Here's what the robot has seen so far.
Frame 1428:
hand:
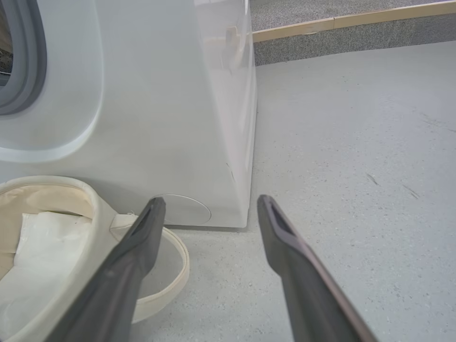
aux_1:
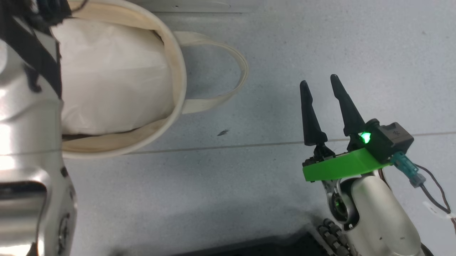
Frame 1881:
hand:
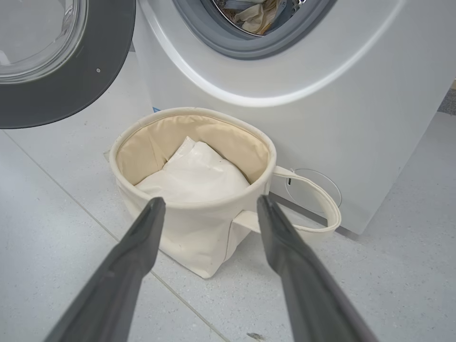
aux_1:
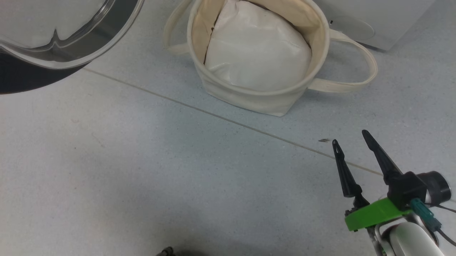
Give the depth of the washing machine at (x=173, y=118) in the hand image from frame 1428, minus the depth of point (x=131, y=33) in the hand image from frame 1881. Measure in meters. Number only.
-0.210

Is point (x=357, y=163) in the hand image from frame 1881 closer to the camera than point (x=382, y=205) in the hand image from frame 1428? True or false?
true

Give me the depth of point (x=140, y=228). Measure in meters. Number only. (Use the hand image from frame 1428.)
0.084

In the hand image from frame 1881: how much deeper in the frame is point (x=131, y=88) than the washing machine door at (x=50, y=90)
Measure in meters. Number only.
0.745

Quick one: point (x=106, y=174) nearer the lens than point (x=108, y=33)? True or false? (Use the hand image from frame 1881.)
false

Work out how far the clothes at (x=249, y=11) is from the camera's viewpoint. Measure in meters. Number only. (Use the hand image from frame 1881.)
0.481

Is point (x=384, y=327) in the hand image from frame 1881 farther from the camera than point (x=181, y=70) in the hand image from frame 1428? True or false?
true

